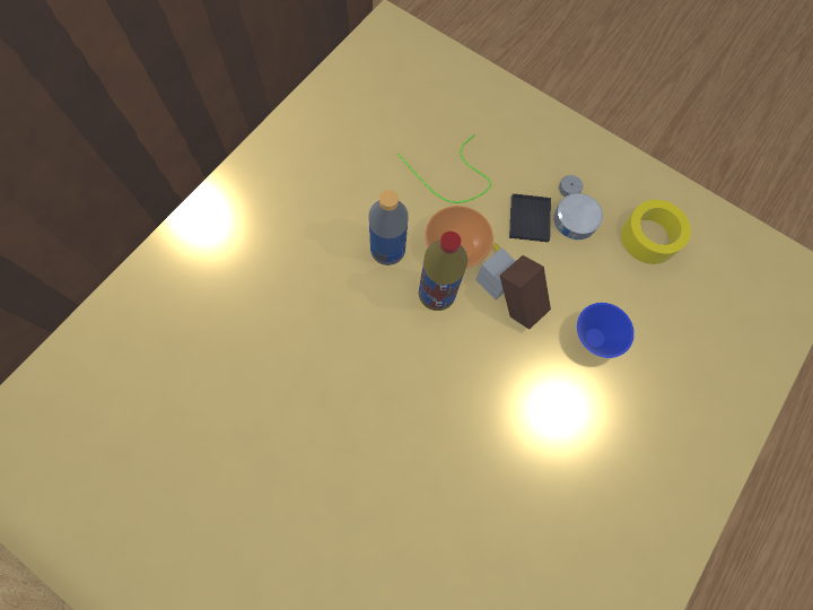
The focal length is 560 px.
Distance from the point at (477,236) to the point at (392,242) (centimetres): 18.9
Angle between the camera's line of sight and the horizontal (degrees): 71
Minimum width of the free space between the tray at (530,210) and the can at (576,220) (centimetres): 0.8
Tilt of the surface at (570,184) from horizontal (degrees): 0
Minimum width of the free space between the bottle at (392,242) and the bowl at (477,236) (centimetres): 3.4
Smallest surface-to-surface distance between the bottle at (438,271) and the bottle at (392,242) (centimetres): 5.8
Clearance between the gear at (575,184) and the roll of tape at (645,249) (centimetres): 10.0
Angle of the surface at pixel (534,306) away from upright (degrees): 29
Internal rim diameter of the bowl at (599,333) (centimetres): 9.0
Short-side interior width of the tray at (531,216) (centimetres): 7.0
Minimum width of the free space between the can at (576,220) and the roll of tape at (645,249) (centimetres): 4.7
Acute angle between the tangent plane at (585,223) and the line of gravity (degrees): 90
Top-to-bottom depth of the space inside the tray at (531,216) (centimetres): 1.0
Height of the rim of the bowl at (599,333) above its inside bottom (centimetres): 4.9
